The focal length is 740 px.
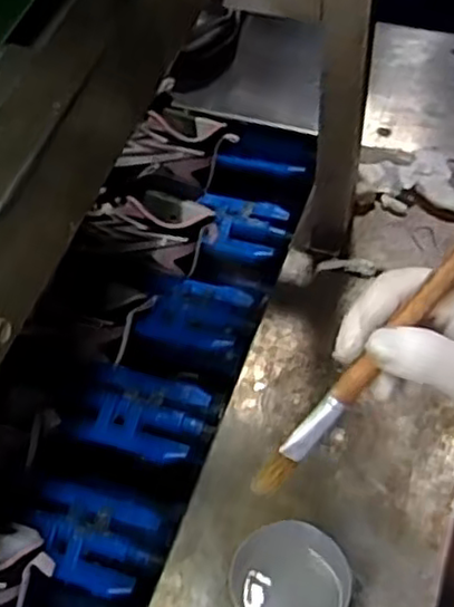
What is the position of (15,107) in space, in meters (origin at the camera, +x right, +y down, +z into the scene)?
(-0.122, -0.112, 0.438)

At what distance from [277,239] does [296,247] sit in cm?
7.9

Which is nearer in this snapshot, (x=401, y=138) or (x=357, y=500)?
(x=357, y=500)

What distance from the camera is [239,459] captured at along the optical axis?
706 millimetres

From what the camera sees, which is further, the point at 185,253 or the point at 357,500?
the point at 185,253

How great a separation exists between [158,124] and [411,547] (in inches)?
23.97

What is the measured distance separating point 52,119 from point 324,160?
0.392 meters

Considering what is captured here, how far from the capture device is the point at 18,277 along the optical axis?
418mm

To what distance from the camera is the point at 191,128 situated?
3.242 feet

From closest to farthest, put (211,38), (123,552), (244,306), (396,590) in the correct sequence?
(396,590) → (123,552) → (244,306) → (211,38)

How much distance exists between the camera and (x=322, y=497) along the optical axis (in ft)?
2.272

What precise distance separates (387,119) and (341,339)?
681mm

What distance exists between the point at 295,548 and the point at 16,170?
0.387 metres

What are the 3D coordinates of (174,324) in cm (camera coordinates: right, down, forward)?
(-6.0, 2.4, 85.4)

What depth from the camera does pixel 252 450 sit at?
71.3cm

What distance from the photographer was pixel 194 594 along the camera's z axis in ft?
2.095

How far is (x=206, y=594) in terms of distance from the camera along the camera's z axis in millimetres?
637

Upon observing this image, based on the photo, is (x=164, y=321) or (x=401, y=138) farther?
(x=401, y=138)

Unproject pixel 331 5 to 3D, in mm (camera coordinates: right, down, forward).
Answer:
(88, -249, 642)

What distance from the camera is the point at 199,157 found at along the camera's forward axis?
97.6 cm

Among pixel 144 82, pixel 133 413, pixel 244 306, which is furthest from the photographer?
pixel 244 306

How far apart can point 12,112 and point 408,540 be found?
1.582ft

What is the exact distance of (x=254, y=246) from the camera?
930 millimetres
